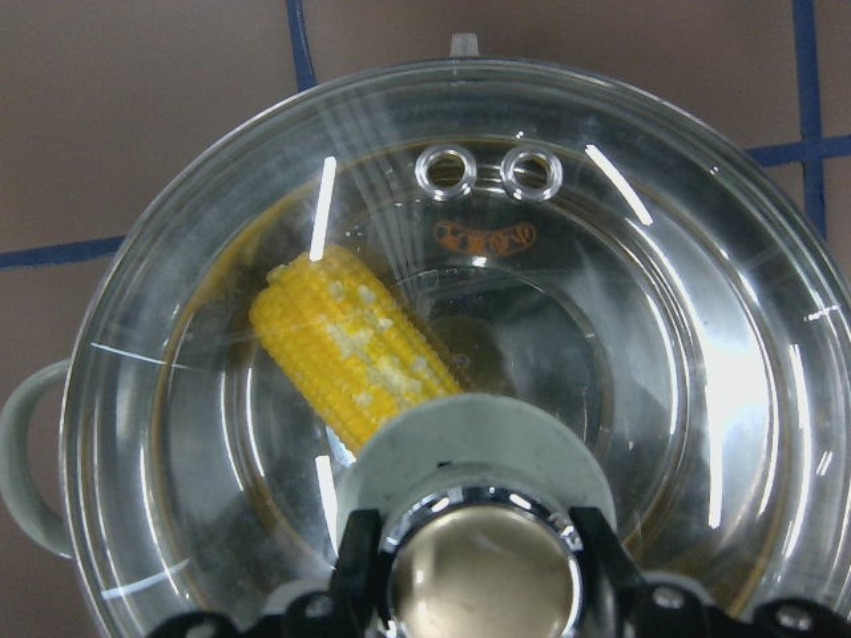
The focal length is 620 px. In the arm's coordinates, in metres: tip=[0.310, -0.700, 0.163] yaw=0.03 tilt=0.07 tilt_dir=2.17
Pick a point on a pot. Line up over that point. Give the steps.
Pot: at (713, 391)
Where the gripper would land: (473, 541)
Error right in the picture ≈ 0.090 m
Error up in the picture ≈ 0.025 m
Picture right, in the arm's axes = (cos(yaw), sin(yaw)) = (cos(0.03), sin(0.03)) = (1.000, 0.030)
Picture up, in the arm's axes = (-sin(yaw), cos(yaw)) = (-0.030, 1.000)
Move = error right × picture right + error up × picture up = 0.090 × (1.000, 0.030) + 0.025 × (-0.030, 1.000) = (0.089, 0.028) m
Target = tip + move = (0.310, -0.700) + (0.089, 0.028) = (0.399, -0.672) m
Distance to move = √(0.089² + 0.028²) = 0.093 m
Lined up before moving (within 0.02 m)? 0.093 ≥ 0.02, so no
